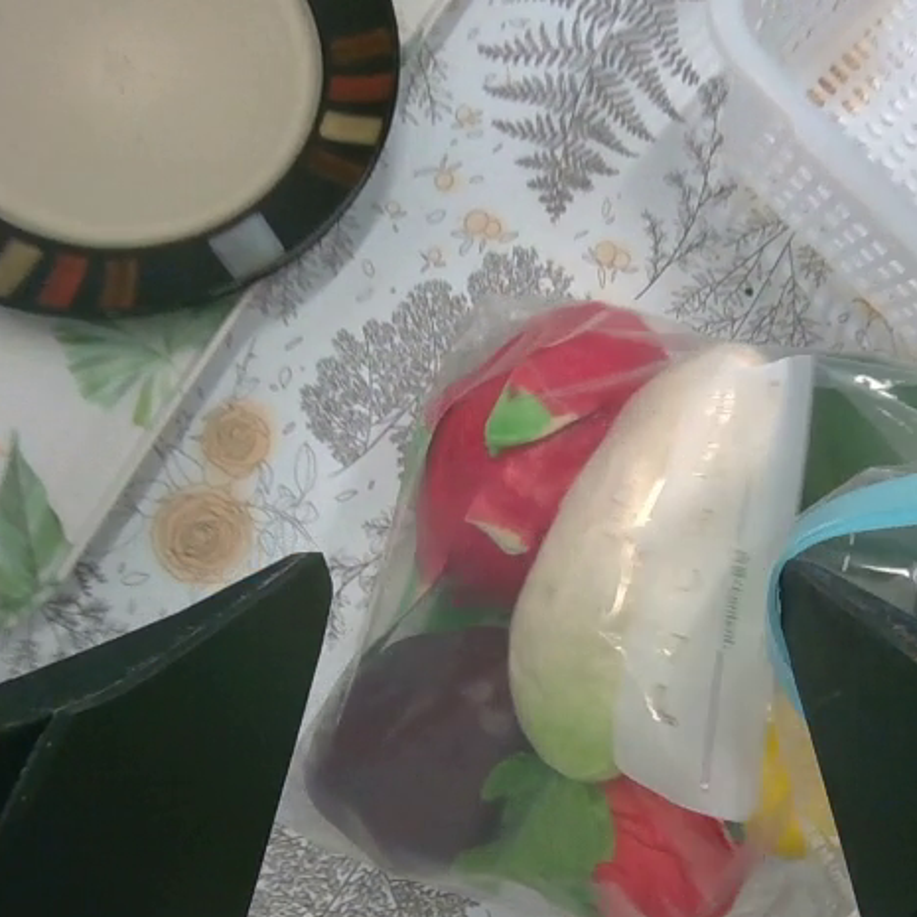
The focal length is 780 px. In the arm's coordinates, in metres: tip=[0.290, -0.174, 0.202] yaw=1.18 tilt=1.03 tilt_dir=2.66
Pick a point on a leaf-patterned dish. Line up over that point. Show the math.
Leaf-patterned dish: pixel (54, 405)
Going straight down, the gripper lands at: (492, 584)
Gap right in the picture: about -0.178 m
Gap up in the picture: about 0.069 m
Picture right, in the arm's axes = (cos(yaw), sin(yaw)) = (cos(1.18), sin(1.18)) = (0.381, 0.925)
Picture up, in the arm's axes = (-sin(yaw), cos(yaw)) = (-0.925, 0.381)
Move = gap right * picture right + gap up * picture up = -0.178 * (0.381, 0.925) + 0.069 * (-0.925, 0.381) = (-0.132, -0.138) m
Goal = tip + move = (0.290, -0.174) + (-0.132, -0.138) = (0.158, -0.312) m
Length of the move = sqrt((-0.132)^2 + (-0.138)^2) = 0.191 m
Already lined up (within 0.02 m)? 0.191 >= 0.02, so no
